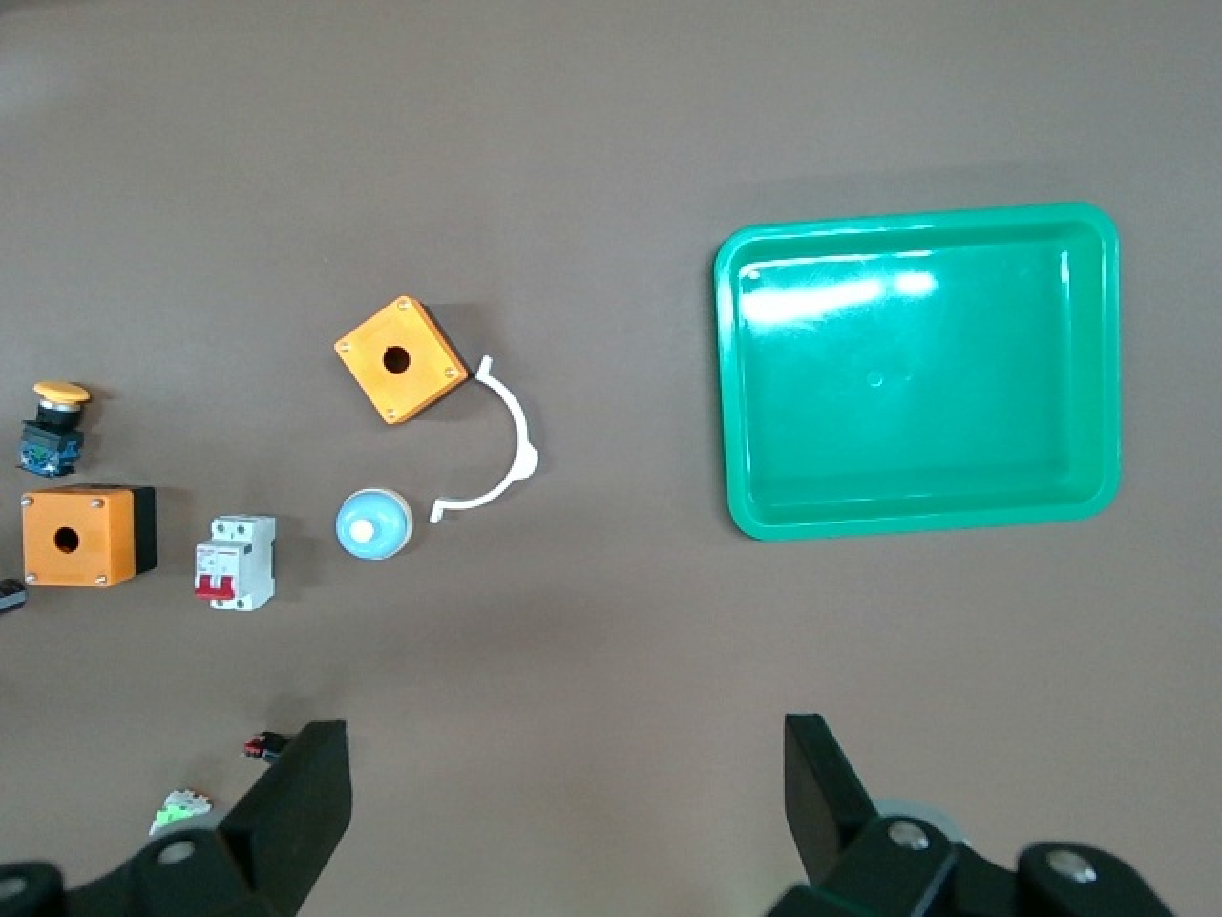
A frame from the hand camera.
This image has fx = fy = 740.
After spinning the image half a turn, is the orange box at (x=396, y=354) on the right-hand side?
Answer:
yes
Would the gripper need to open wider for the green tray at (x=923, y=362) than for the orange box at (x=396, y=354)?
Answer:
yes
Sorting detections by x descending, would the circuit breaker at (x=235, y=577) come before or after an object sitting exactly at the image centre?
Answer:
after
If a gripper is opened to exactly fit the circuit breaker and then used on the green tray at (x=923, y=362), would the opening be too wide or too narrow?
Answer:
too narrow
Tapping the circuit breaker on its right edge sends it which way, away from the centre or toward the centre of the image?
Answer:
away from the centre
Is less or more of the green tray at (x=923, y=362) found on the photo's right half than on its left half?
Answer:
more
